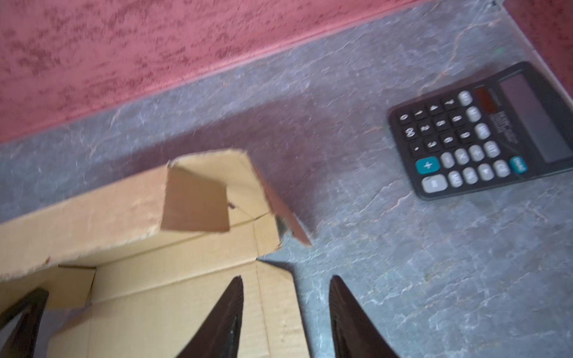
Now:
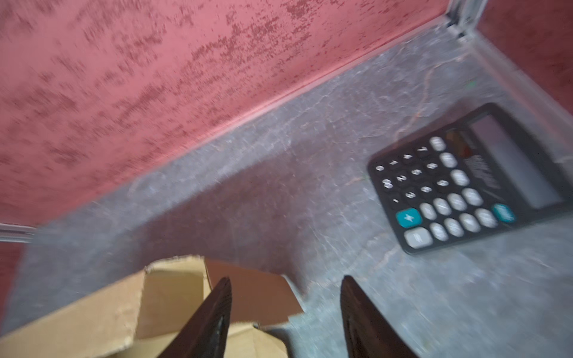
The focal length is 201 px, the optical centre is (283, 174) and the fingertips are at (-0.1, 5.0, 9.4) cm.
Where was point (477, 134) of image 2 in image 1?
[504, 92]
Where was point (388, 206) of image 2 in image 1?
[407, 154]
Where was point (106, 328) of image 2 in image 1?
[120, 219]
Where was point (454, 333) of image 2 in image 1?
[454, 269]
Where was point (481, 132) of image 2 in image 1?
[509, 90]
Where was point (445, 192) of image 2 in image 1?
[466, 143]
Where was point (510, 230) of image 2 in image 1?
[520, 181]
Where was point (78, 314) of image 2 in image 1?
[75, 209]
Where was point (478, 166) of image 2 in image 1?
[502, 122]
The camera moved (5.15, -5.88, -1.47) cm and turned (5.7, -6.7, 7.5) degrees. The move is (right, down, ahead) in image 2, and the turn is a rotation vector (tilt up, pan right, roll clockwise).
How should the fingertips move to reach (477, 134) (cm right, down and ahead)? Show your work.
Match in image 1: (504, 92)
Lens distortion: small
Without the rotation = (504, 92) rotated by (-5.7, 6.7, -7.5) degrees = (538, 72)
Shift in y = 72 - 134 = -62 px
Pixels from centre = 72 - 174 = -102 px
Depth = (focal length × move down - pixels from centre × move ahead) / shift = (201 × (-5.88) - (-102) × (-1.47)) / (-62) = (-1181.88 - 149.94) / (-62) = -1331.82 / (-62) = 21.5 cm
Right of the camera ≈ 20.8 cm
Down from the camera ≈ -4.0 cm
From the fingertips = (right, down, depth) - fingertips = (20.8, -4.0, 21.5) - (-0.1, 5.0, 9.4) = (20.9, -9.0, 12.1) cm
Is that point where the fingertips would close? no
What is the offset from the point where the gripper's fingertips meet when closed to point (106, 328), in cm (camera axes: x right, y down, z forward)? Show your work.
Match in image 1: (120, 219)
Lens distortion: small, but non-square pixels can throw off triangulation
Depth by eye ≈ 16.0 cm
Right of the camera ≈ -14.1 cm
Down from the camera ≈ 11.5 cm
From the fingertips = (right, down, depth) - fingertips = (-14.1, 11.5, 16.0) - (-0.1, 5.0, 9.4) = (-14.0, 6.5, 6.6) cm
Is that point where the fingertips would close? no
